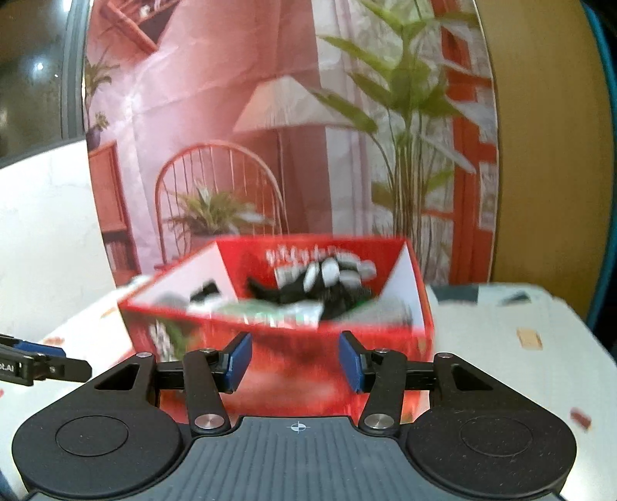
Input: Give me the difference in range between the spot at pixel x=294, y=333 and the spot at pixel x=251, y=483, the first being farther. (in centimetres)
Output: 16.8
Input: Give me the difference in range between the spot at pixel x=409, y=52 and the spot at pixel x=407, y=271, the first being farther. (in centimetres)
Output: 13.2
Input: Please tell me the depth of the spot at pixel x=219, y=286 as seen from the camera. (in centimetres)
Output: 45.3
